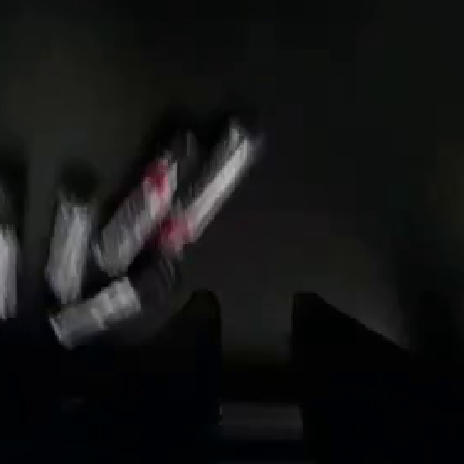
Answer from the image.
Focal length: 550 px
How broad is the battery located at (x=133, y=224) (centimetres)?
1.1
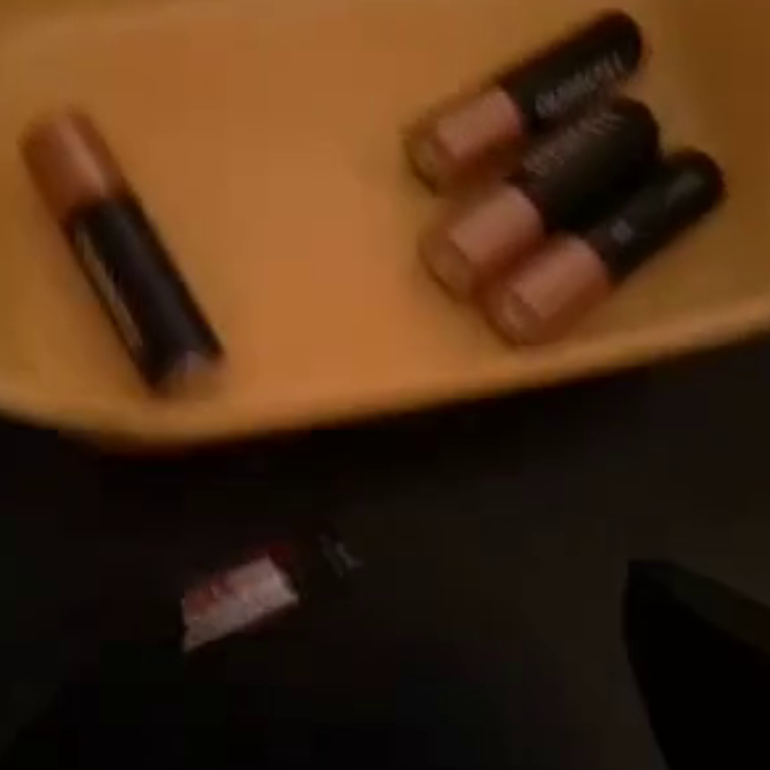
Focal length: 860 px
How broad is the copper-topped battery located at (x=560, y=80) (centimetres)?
1.3
